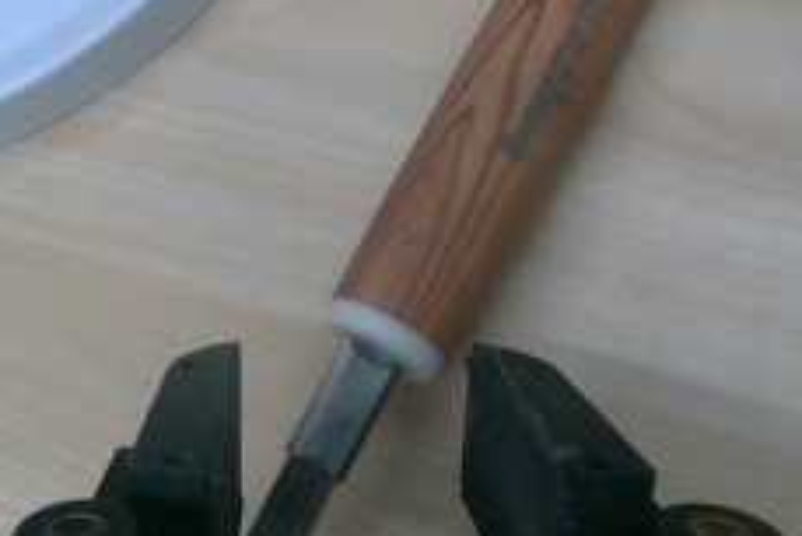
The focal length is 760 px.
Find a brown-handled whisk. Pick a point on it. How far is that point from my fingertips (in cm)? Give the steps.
Where the fingertips would meet: at (349, 401), depth ≈ 11.2 cm
Brown-handled whisk: at (467, 190), depth ≈ 11.5 cm
Forward = object depth − fingertip depth = 11.5 − 11.2 = 0.3 cm
Right of the fingertips ≈ 1.8 cm
Down from the fingertips ≈ -3.2 cm
Straight-line distance = √(forward² + right² + down²) = √(0.3² + 1.8² + (-3.2)²) = 3.7 cm
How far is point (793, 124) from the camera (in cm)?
12.7
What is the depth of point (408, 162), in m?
0.121
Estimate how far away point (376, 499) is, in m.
0.131
